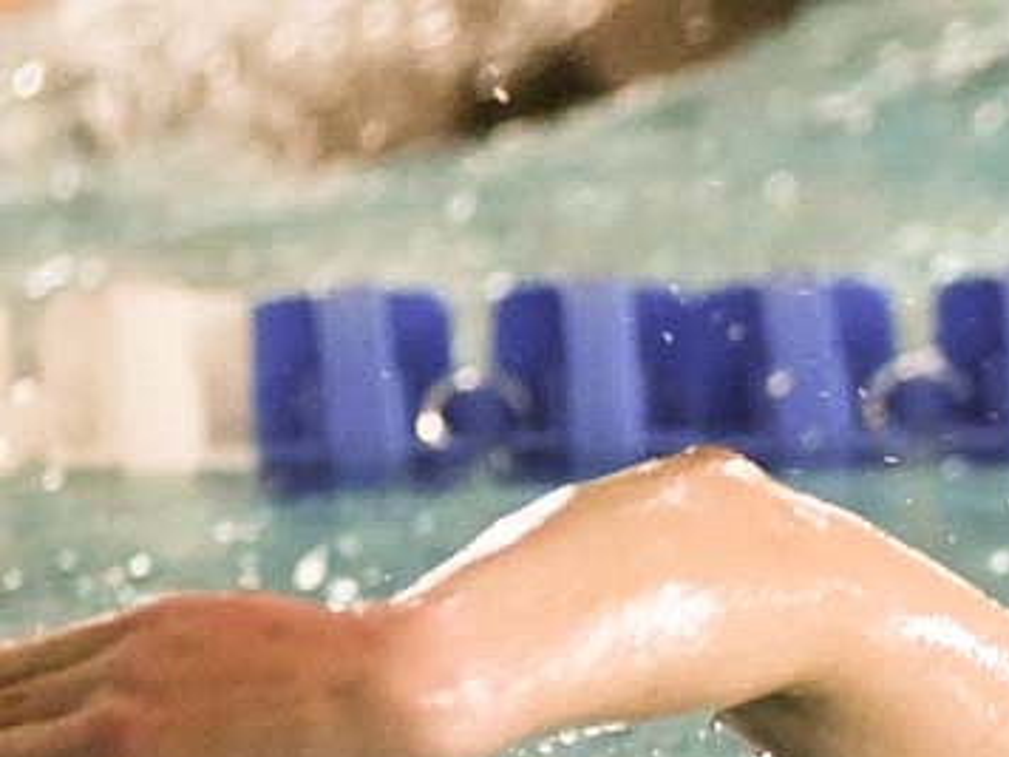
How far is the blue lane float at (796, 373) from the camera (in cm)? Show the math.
Opposite edges: (697, 354), (893, 354)
Real size ≈ 22.2 cm
Size in the image = 893 − 697 = 196 px
Focal length ≈ 8120 px
Depth = focal length × real size / size in the image = 8120 × 22.2 / 196 = 919.7 cm
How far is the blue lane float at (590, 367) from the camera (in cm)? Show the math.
Opposite edges: (492, 359), (682, 359)
Real size ≈ 21.4 cm
Size in the image = 682 − 492 = 190 px
Depth = focal length × real size / size in the image = 8120 × 21.4 / 190 = 914.6 cm
